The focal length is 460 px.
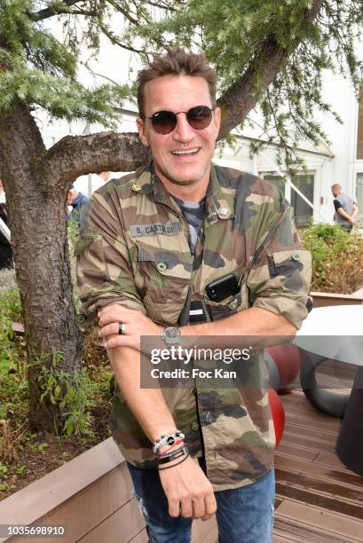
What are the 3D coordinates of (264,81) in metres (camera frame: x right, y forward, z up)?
(0.36, 2.02, 0.83)

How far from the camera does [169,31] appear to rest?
2.05 m

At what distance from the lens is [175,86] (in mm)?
1412

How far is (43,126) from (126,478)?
5.51 feet

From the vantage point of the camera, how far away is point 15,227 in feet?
7.35

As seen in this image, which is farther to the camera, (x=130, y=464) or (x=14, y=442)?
(x=14, y=442)

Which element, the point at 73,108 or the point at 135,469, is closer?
the point at 135,469

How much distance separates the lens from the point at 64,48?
2.20 metres

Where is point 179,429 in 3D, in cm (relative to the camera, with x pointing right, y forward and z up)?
(-1, 143, -49)

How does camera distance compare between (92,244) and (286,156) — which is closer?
(92,244)

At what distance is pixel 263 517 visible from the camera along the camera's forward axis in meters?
1.47

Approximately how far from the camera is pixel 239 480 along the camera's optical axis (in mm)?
1423

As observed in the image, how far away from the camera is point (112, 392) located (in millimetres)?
2721

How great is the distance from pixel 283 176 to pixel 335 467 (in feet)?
6.18

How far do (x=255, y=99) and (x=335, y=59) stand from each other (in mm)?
767

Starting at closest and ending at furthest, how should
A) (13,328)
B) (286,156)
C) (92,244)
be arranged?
(92,244) < (286,156) < (13,328)

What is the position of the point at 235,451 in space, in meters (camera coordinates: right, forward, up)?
(0.17, 1.42, -0.55)

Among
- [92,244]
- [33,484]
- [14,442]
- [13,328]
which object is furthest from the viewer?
[13,328]

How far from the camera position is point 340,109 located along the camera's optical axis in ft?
43.0

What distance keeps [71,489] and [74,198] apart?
198 inches

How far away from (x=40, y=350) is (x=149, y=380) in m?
1.13

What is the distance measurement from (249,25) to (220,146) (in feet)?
4.54

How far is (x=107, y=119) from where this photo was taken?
2053 millimetres
